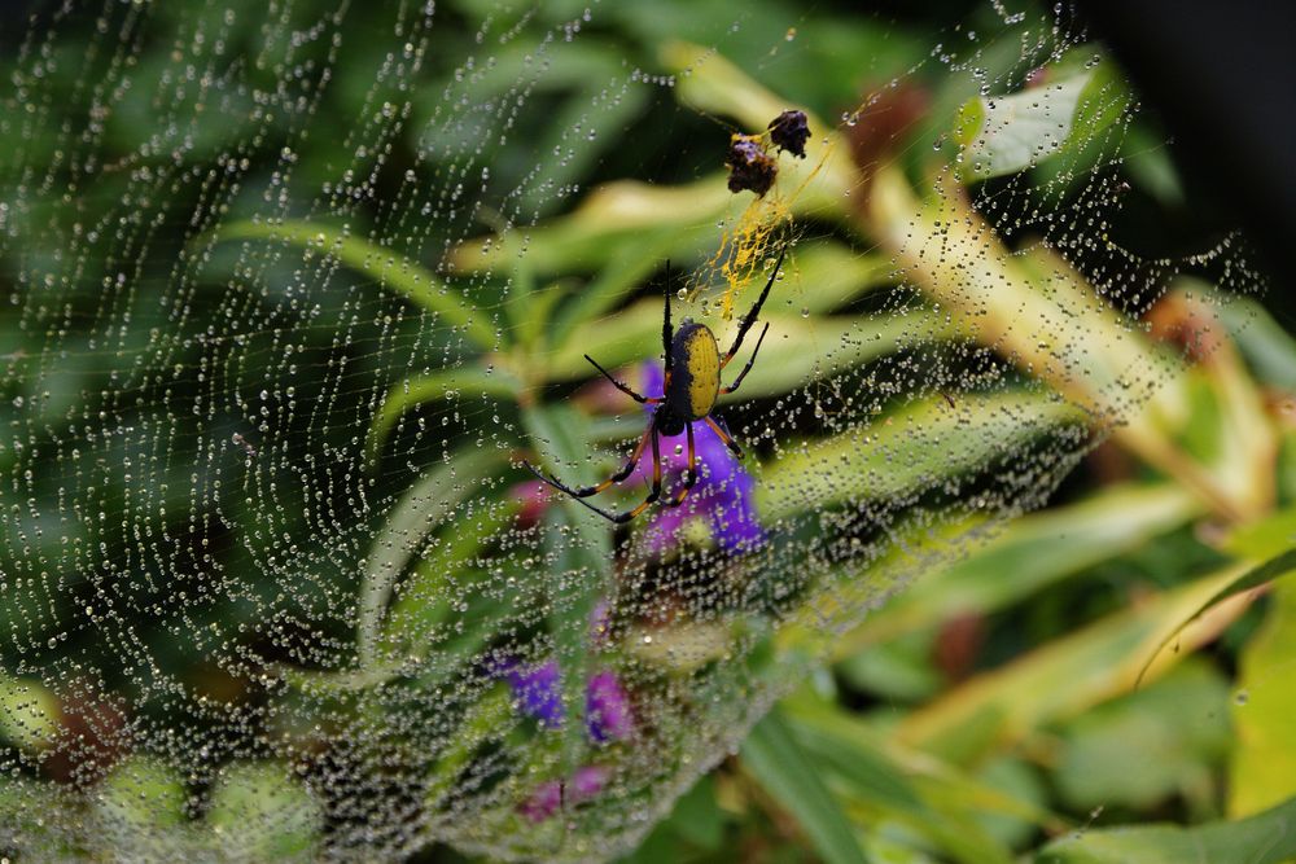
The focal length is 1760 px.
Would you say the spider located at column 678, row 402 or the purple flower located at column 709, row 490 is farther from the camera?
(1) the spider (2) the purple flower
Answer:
(2)
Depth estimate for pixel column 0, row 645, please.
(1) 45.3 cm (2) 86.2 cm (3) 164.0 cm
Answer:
(1)
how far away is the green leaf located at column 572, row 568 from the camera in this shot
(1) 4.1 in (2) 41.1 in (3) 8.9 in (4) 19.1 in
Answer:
(4)
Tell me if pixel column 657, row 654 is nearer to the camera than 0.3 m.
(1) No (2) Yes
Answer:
(1)
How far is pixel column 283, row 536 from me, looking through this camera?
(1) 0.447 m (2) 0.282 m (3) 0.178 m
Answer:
(1)
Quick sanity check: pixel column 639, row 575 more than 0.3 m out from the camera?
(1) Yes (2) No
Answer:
(1)
